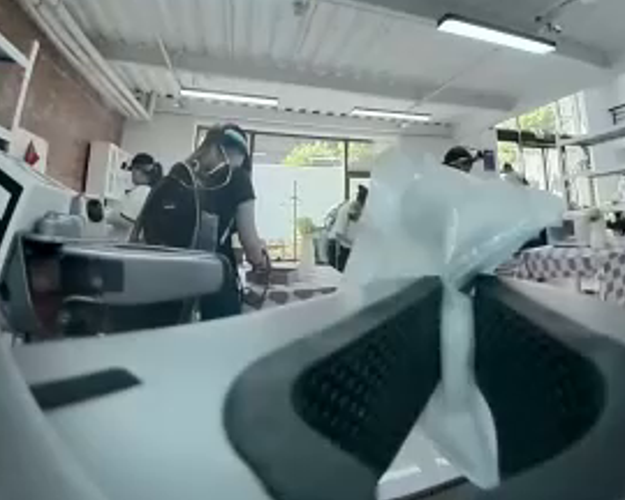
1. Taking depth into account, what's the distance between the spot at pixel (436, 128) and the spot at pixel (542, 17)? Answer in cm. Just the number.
261.1
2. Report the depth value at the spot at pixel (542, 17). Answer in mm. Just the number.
2136
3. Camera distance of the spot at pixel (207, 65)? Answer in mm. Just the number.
3935
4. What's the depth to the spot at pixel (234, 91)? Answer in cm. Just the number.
460.8
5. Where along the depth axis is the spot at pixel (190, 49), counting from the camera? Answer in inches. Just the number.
149.2
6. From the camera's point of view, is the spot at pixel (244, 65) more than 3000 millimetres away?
Yes.
